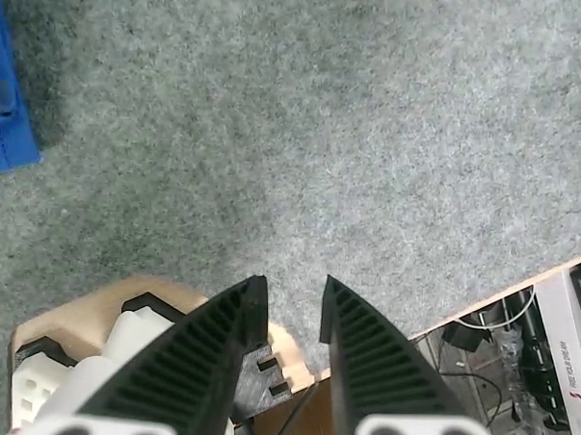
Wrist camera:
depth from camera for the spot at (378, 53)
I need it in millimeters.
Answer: Depth: 213mm.
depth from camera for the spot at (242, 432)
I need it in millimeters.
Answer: Depth: 294mm.
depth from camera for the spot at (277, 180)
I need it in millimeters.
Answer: Depth: 218mm.
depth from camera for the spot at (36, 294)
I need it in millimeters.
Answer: Depth: 213mm.
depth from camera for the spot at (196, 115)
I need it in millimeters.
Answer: Depth: 206mm.
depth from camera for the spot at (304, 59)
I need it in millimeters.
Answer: Depth: 208mm.
